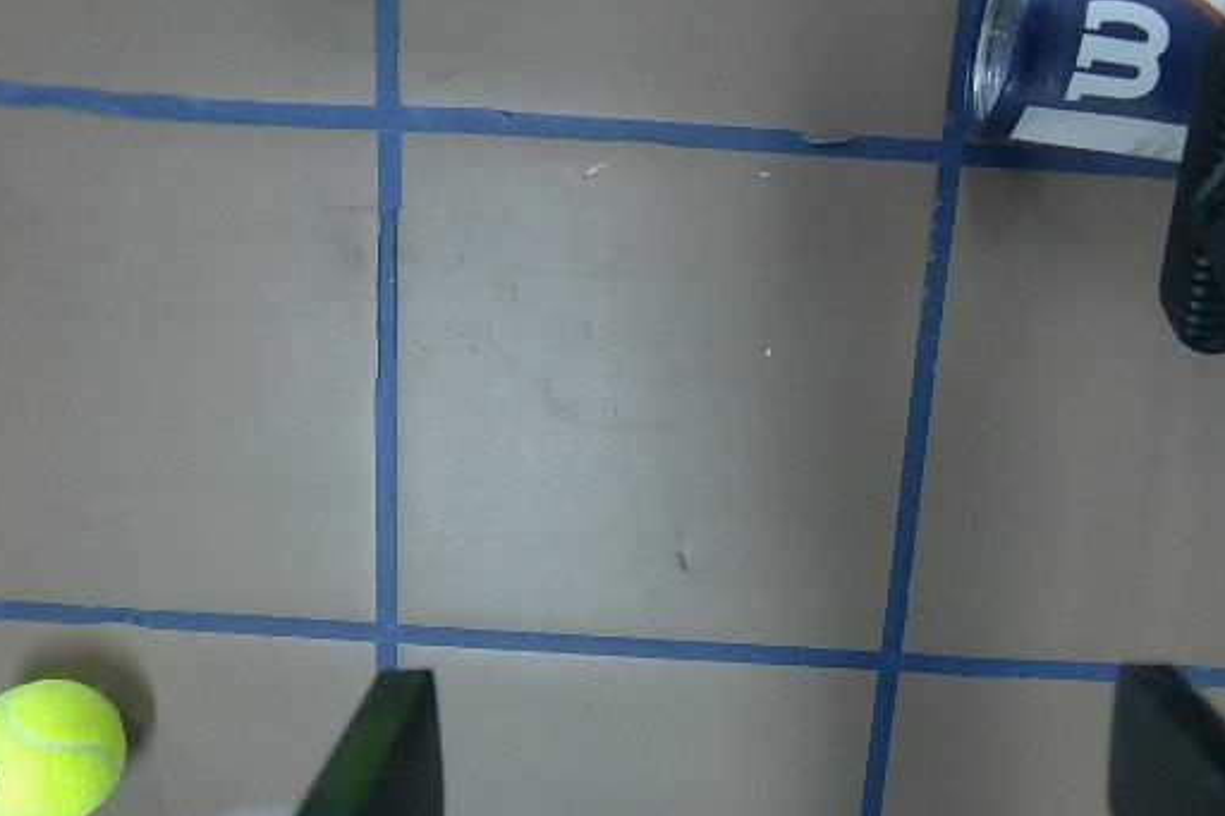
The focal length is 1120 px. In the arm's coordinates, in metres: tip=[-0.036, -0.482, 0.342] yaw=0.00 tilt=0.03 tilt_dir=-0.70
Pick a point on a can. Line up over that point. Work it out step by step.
Can: at (1092, 32)
Going straight down, the gripper lands at: (718, 324)
Gap right in the picture ≈ 0.129 m
Gap up in the picture ≈ 0.114 m
Picture right, in the arm's axes = (cos(yaw), sin(yaw)) = (cos(0.00), sin(0.00)) = (1.000, 0.000)
Picture up, in the arm's axes = (-sin(yaw), cos(yaw)) = (0.000, 1.000)
Move = gap right × picture right + gap up × picture up = 0.129 × (1.000, 0.000) + 0.114 × (0.000, 1.000) = (0.129, 0.114) m
New position = tip + move = (-0.036, -0.482) + (0.129, 0.114) = (0.093, -0.368) m
Distance to move = √(0.129² + 0.114²) = 0.172 m
Already lined up (within 0.02 m)? 0.172 ≥ 0.02, so no
